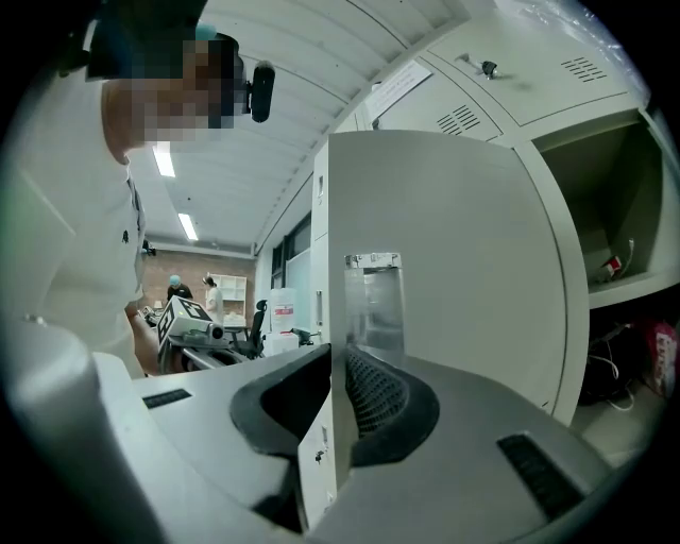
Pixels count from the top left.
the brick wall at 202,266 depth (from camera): 3.693 m
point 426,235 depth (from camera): 0.121 m
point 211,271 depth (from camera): 3.835 m
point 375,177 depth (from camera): 0.129 m
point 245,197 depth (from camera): 2.421 m
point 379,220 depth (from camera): 0.124 m
